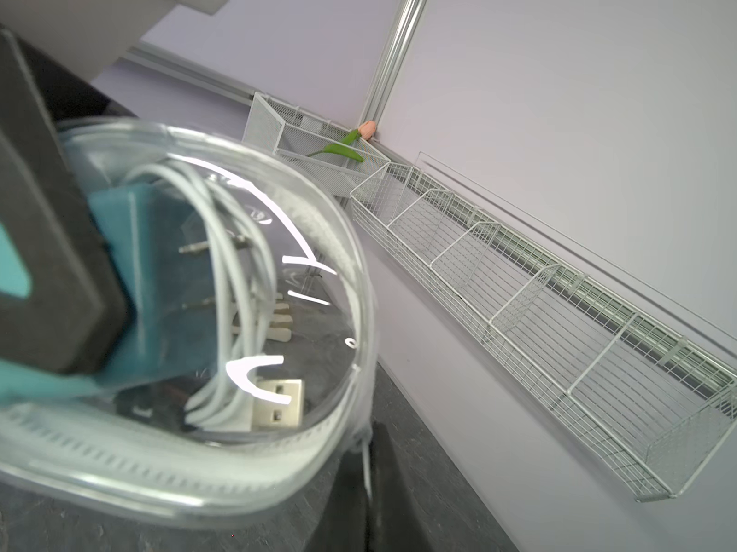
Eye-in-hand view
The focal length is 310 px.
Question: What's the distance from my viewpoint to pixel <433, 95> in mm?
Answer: 647

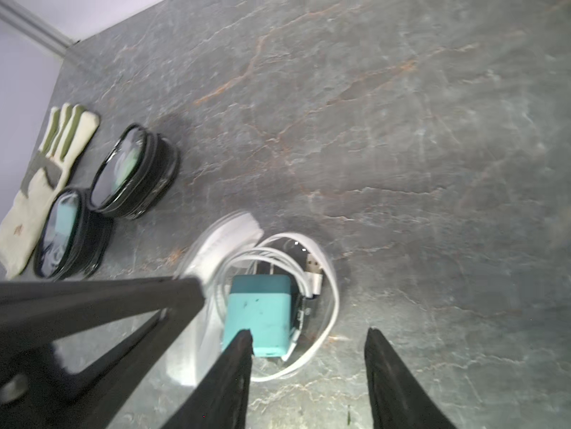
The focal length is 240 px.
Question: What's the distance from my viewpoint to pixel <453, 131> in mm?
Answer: 160

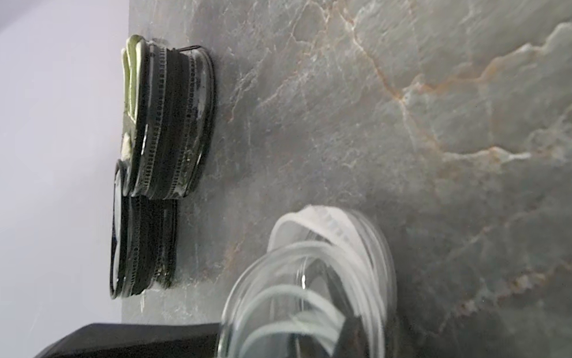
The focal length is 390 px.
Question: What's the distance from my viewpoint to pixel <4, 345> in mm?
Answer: 587

